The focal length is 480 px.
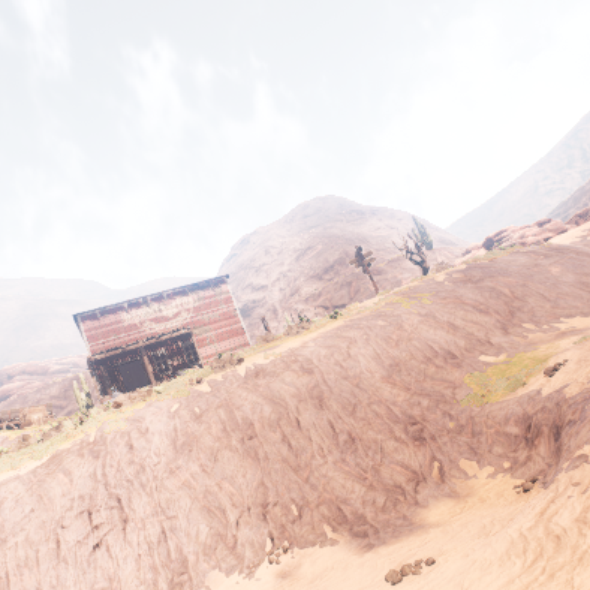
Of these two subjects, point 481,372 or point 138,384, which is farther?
point 138,384

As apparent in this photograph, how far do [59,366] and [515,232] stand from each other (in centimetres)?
6468

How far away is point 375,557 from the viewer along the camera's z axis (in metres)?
8.58

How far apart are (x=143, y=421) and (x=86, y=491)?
2.62 metres

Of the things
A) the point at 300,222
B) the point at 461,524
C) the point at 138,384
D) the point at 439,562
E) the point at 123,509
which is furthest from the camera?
the point at 300,222

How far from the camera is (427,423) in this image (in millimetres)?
12551

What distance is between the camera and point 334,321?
20.0 m

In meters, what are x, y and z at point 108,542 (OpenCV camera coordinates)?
(-4.59, 6.12, 11.34)

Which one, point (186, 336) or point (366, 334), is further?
point (186, 336)

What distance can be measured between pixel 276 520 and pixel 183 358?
21.2 meters

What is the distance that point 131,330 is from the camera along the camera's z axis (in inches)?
1215

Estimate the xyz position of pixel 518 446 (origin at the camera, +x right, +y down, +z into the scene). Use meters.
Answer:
(4.93, 3.39, 10.44)

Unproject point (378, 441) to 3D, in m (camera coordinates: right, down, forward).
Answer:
(2.19, 3.91, 12.50)

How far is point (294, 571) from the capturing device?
9.40 metres

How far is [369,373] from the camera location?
48.5 ft

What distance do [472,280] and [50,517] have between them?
16.7m

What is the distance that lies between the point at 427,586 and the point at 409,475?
534 cm

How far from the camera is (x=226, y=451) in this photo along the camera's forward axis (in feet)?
42.2

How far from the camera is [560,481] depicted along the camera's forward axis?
678 cm

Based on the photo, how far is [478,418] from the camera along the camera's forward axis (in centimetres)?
1182

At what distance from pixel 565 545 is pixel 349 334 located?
11.7 meters

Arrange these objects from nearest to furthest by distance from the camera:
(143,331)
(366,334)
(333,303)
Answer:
1. (366,334)
2. (143,331)
3. (333,303)

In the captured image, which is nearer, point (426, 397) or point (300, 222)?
point (426, 397)
